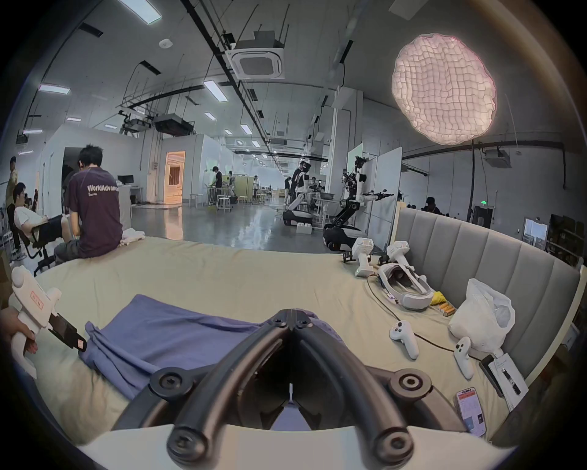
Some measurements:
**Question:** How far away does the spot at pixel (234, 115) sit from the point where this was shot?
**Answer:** ~18.9 feet

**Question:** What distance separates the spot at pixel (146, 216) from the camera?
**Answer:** ~12.4 feet

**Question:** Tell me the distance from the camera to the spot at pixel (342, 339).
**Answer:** ~1.3 feet

